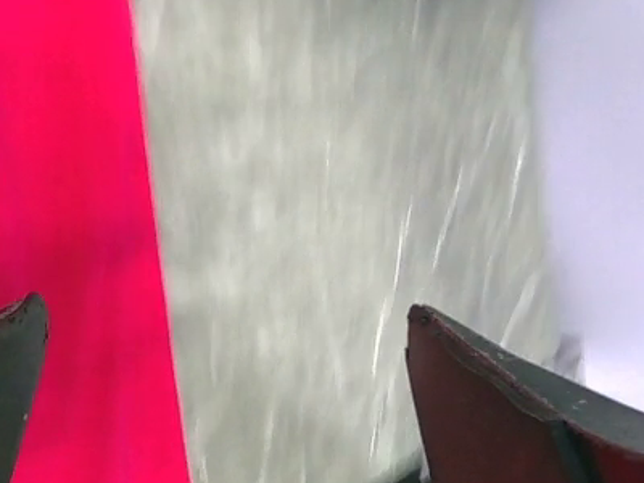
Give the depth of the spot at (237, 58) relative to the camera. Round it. 36 cm
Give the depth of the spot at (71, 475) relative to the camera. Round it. 28 cm
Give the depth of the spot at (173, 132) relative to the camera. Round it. 33 cm
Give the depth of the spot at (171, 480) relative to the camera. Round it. 33 cm
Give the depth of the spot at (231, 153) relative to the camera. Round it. 36 cm
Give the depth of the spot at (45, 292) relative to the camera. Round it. 27 cm
